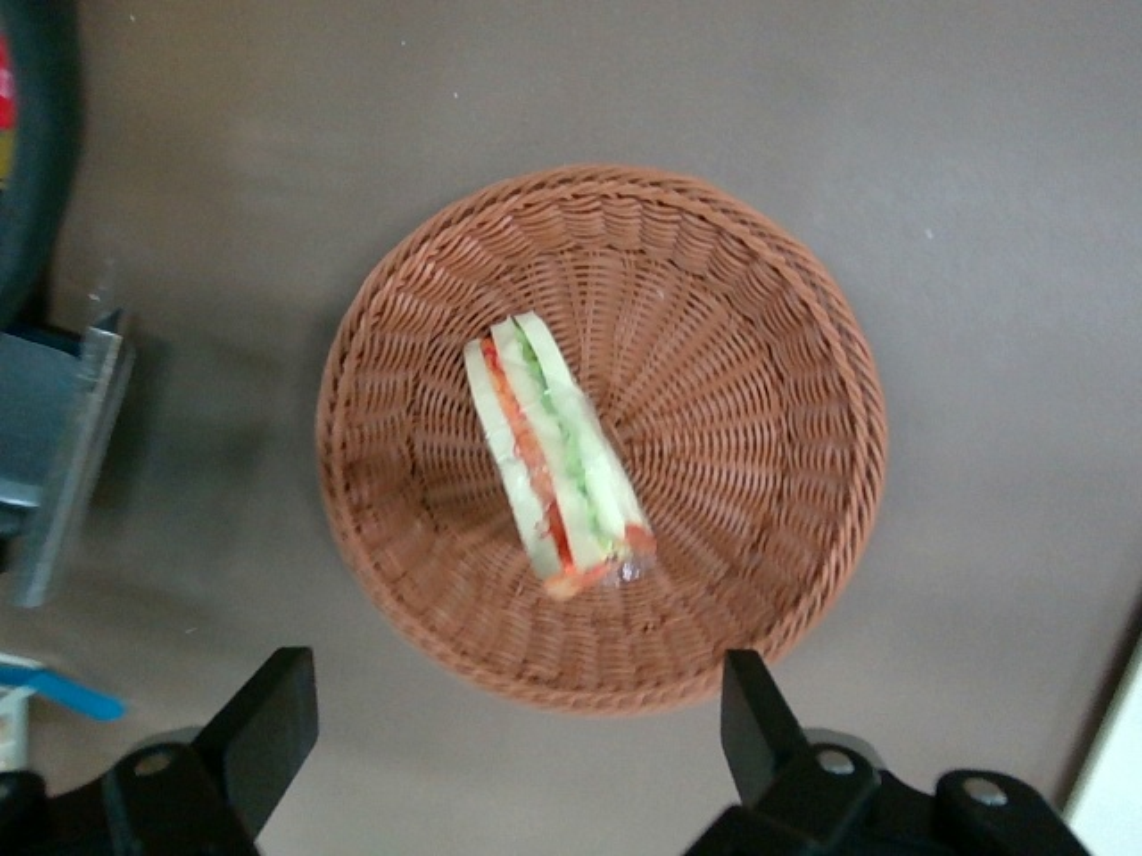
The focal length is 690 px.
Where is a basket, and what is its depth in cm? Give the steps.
Position in the image: (711, 339)
Edge pixels: (318, 439), (884, 439)
Apparent span = 884 - 318 = 566 px
Actual span ≈ 29.1 cm
Distance = focal length · actual span / apparent span = 690 · 29.1 / 566 = 35.5 cm
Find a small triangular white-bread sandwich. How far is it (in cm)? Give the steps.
Position in the image: (580, 521)
Edge pixels: (502, 477), (602, 434)
Apparent span = √((602 - 502)² + (477 - 434)²) = 109 px
Actual span ≈ 5.0 cm
Distance = focal length · actual span / apparent span = 690 · 5.0 / 109 = 31.7 cm
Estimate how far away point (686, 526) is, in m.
0.404
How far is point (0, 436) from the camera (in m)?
0.361
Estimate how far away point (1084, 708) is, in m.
0.426
